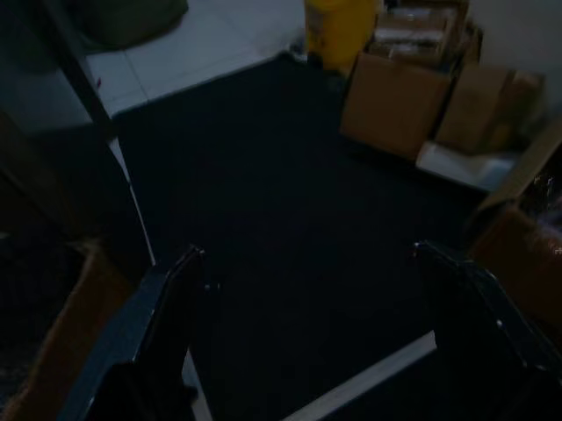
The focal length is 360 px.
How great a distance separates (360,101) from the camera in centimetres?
99.3

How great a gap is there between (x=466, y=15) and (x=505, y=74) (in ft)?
0.817

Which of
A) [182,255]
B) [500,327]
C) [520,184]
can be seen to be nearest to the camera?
[500,327]

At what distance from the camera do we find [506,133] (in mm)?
905

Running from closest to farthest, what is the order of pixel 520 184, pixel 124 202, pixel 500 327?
pixel 500 327, pixel 520 184, pixel 124 202

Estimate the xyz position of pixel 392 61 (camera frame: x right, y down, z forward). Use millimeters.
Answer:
(269, -372, 910)

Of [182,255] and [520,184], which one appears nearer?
[182,255]

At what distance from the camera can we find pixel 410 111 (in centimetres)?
93.5

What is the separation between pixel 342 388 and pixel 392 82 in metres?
0.735

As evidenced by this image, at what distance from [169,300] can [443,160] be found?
96.4 centimetres

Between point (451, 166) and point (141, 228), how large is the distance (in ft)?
2.789

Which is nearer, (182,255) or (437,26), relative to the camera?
(182,255)

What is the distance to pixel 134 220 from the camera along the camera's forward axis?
98.9 centimetres

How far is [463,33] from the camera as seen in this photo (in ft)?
3.130

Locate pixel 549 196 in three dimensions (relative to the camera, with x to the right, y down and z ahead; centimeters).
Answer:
(44.8, -2.1, 61.5)

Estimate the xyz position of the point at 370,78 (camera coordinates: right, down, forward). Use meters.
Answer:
(0.222, -0.345, 0.952)

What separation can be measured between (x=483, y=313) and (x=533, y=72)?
1060 mm

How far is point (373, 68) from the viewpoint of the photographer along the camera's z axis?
937 millimetres

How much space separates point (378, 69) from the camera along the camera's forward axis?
36.67 inches

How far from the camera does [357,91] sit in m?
0.986

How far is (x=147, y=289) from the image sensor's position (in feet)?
0.267

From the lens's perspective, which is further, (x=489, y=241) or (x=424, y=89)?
(x=424, y=89)
